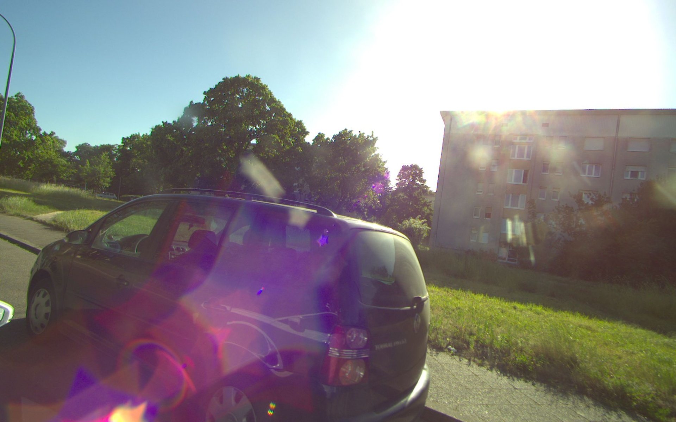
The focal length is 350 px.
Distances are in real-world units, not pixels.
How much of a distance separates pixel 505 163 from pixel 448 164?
20.0 feet

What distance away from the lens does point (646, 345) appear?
569cm

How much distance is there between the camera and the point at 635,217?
22765mm

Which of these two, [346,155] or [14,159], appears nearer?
[346,155]

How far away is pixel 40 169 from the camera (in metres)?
45.2

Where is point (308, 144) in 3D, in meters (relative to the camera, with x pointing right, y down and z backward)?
(-4.05, -9.53, -45.29)

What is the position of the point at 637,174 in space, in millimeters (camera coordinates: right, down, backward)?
(29191, -4328, -34019)

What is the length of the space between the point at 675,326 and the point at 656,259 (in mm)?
16607

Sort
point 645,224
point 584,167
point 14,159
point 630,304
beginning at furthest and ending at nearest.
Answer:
point 14,159, point 584,167, point 645,224, point 630,304

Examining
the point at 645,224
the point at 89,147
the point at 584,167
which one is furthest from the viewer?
the point at 89,147

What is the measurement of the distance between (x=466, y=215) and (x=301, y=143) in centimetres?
2203

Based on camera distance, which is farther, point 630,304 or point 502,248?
point 502,248

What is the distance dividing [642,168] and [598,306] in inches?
1294

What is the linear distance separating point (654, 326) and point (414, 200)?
44.1 meters

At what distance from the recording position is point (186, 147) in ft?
116

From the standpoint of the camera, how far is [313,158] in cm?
4155

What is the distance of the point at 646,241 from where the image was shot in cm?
2142

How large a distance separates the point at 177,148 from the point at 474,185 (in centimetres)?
3273

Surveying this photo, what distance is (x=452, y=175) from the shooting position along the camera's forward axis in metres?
41.1

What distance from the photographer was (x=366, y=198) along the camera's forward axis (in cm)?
4306

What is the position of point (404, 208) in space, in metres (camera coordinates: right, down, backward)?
(9.71, -1.76, -51.72)

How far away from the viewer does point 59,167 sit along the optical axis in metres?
45.7

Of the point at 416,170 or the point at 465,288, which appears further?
the point at 416,170
